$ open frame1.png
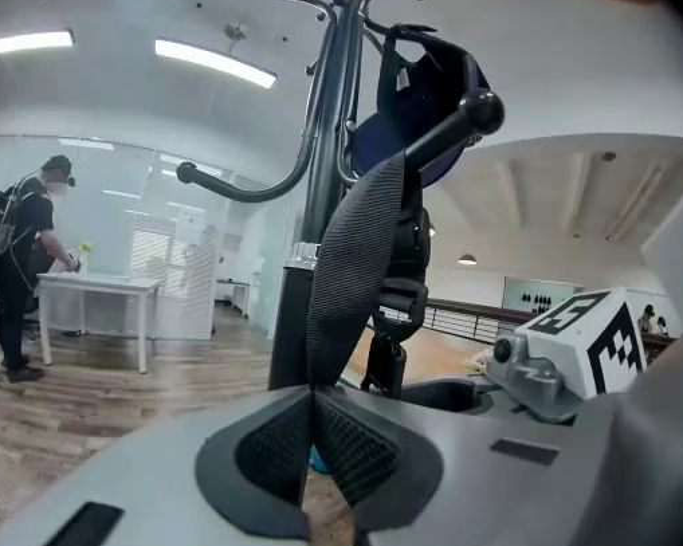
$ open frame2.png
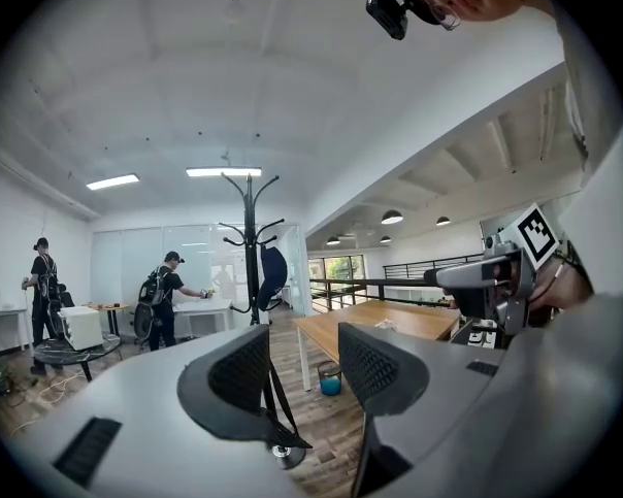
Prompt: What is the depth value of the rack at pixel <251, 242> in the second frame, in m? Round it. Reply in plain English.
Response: By my estimate, the rack at pixel <251, 242> in the second frame is 0.7 m from the camera.

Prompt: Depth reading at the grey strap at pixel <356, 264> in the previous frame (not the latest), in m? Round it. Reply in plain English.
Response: Along the camera's viewing axis, the grey strap at pixel <356, 264> in the previous frame (not the latest) is 0.1 m out.

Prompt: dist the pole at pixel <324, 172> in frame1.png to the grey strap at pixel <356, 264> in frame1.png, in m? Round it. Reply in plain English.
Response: From the pole at pixel <324, 172> in frame1.png to the grey strap at pixel <356, 264> in frame1.png it is 0.1 m.

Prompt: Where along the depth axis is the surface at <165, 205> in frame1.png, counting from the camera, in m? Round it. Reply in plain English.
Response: The surface at <165, 205> in frame1.png lies at roughly 1.9 m from the camera.

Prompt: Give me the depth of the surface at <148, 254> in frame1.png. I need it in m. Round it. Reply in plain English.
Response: The surface at <148, 254> in frame1.png lies at roughly 1.8 m from the camera.

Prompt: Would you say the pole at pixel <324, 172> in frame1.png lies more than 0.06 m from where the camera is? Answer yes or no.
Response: Yes

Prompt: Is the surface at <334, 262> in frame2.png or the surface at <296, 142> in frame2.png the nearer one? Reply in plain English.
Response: Out of the surface at <334, 262> in frame2.png and the surface at <296, 142> in frame2.png, closest to the camera is the surface at <296, 142> in frame2.png.

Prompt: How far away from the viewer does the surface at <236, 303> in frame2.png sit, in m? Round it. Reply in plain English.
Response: Seen from the camera, the surface at <236, 303> in frame2.png lies at a depth of 3.0 m.

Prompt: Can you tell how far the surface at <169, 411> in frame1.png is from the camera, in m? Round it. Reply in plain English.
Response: The camera is separated from the surface at <169, 411> in frame1.png by 0.9 m.

